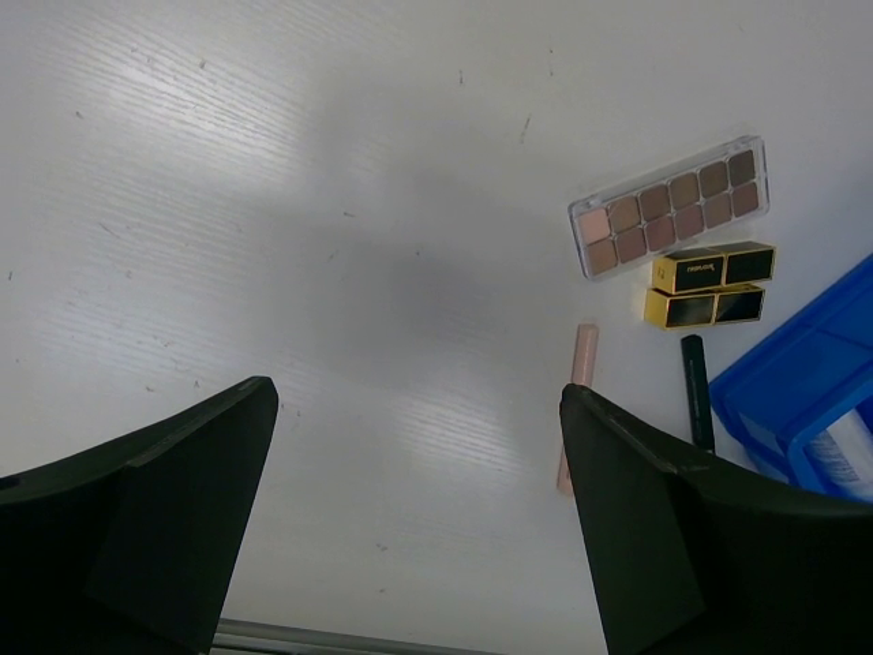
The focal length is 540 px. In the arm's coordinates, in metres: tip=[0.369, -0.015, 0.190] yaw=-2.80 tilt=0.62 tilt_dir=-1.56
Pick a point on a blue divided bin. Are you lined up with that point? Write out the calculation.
Blue divided bin: pixel (808, 374)
Going straight down, the gripper lands at: (359, 274)
Gap right in the picture ~ 0.286 m
Gap up in the picture ~ -0.067 m
Picture right, in the arm's axes = (cos(yaw), sin(yaw)) = (cos(-2.80), sin(-2.80)) = (-0.942, -0.335)
Picture up, in the arm's axes = (-sin(yaw), cos(yaw)) = (0.335, -0.942)
Move = gap right * picture right + gap up * picture up = 0.286 * (-0.942, -0.335) + (-0.067) * (0.335, -0.942) = (-0.292, -0.033) m
Target = tip + move = (0.369, -0.015) + (-0.292, -0.033) = (0.077, -0.048) m
Distance to move = sqrt((-0.292)**2 + (-0.033)**2) = 0.294 m
Lined up (within 0.02 m)? 0.294 >= 0.02, so no
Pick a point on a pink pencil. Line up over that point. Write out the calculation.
Pink pencil: pixel (587, 335)
Going straight down, the gripper lands at: (359, 274)
Gap right in the picture ~ 0.149 m
Gap up in the picture ~ -0.046 m
Picture right, in the arm's axes = (cos(yaw), sin(yaw)) = (cos(-2.80), sin(-2.80)) = (-0.942, -0.335)
Picture up, in the arm's axes = (-sin(yaw), cos(yaw)) = (0.335, -0.942)
Move = gap right * picture right + gap up * picture up = 0.149 * (-0.942, -0.335) + (-0.046) * (0.335, -0.942) = (-0.156, -0.007) m
Target = tip + move = (0.369, -0.015) + (-0.156, -0.007) = (0.213, -0.022) m
Distance to move = sqrt((-0.156)**2 + (-0.007)**2) = 0.156 m
Lined up before moving (within 0.02 m)? 0.156 >= 0.02, so no
